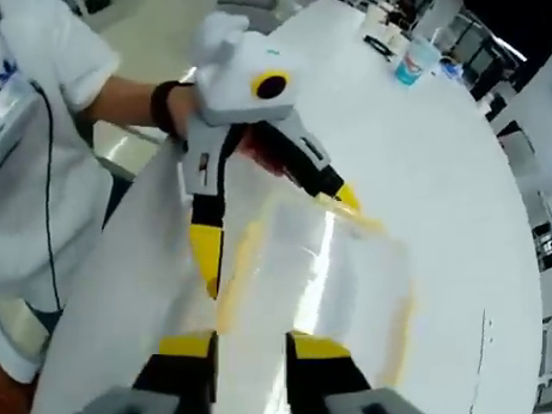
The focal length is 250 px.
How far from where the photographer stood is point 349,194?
0.216m

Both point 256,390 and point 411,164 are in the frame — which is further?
point 411,164

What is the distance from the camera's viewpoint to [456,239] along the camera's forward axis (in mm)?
361

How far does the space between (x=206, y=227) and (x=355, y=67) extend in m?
0.589

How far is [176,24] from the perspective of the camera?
1746 millimetres

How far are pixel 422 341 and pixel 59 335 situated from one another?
39.6cm

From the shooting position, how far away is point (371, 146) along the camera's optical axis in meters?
0.385

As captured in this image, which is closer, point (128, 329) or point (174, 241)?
point (128, 329)

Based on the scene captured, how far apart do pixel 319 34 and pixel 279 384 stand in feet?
2.647

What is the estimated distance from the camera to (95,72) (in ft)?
0.842

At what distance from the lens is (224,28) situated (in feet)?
0.462

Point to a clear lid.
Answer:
[333, 280]

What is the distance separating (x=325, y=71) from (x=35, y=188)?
0.562 metres

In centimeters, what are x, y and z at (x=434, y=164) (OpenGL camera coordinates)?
(33.0, 9.2, -44.5)

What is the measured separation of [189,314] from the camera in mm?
190

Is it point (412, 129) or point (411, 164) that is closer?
point (411, 164)

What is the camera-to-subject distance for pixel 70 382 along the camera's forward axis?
11.9 cm

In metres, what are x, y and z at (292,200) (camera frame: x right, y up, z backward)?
(0.019, 0.007, -0.280)
